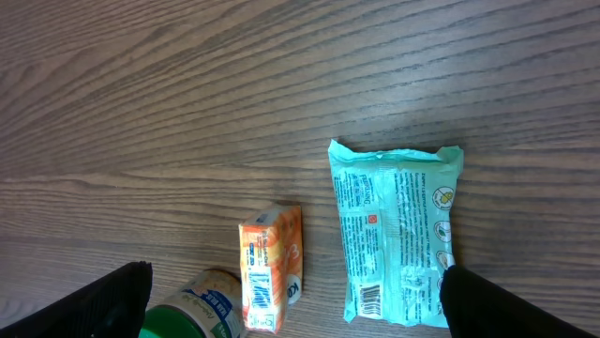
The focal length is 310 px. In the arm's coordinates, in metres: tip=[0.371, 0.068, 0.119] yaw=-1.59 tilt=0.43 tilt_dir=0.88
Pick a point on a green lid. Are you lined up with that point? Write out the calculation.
Green lid: at (161, 319)
Where the gripper would land: (353, 198)
Gap right in the image ≈ -0.116 m
Gap up in the image ≈ -0.083 m
Image right, in the arm's axes = (cos(yaw), sin(yaw)) = (cos(-1.59), sin(-1.59)) = (-0.019, -1.000)
Image up, in the arm's axes = (-sin(yaw), cos(yaw)) = (1.000, -0.019)
Move = gap right × image right + gap up × image up = -0.116 × (-0.019, -1.000) + (-0.083) × (1.000, -0.019) = (-0.081, 0.118) m
New position = tip + move = (0.371, 0.068) + (-0.081, 0.118) = (0.290, 0.186) m
Distance to move = √((-0.081)² + 0.118²) = 0.143 m
Lined up (within 0.02 m)? 0.143 ≥ 0.02, so no
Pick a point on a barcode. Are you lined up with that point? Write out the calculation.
Barcode: at (369, 292)
Where the gripper would land: (353, 198)
Gap right in the image ≈ 0.012 m
Gap up in the image ≈ -0.063 m
Image right, in the arm's axes = (cos(yaw), sin(yaw)) = (cos(-1.59), sin(-1.59)) = (-0.019, -1.000)
Image up, in the arm's axes = (-sin(yaw), cos(yaw)) = (1.000, -0.019)
Move = gap right × image right + gap up × image up = 0.012 × (-0.019, -1.000) + (-0.063) × (1.000, -0.019) = (-0.063, -0.011) m
New position = tip + move = (0.371, 0.068) + (-0.063, -0.011) = (0.308, 0.057) m
Distance to move = √((-0.063)² + (-0.011)²) = 0.064 m
Lined up (within 0.02 m)? 0.064 ≥ 0.02, so no
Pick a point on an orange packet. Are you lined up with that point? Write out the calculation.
Orange packet: at (272, 248)
Where the gripper would land: (353, 198)
Gap right in the image ≈ -0.044 m
Gap up in the image ≈ -0.031 m
Image right, in the arm's axes = (cos(yaw), sin(yaw)) = (cos(-1.59), sin(-1.59)) = (-0.019, -1.000)
Image up, in the arm's axes = (-sin(yaw), cos(yaw)) = (1.000, -0.019)
Move = gap right × image right + gap up × image up = -0.044 × (-0.019, -1.000) + (-0.031) × (1.000, -0.019) = (-0.030, 0.045) m
New position = tip + move = (0.371, 0.068) + (-0.030, 0.045) = (0.341, 0.113) m
Distance to move = √((-0.030)² + 0.045²) = 0.054 m
Lined up (within 0.02 m)? 0.054 ≥ 0.02, so no
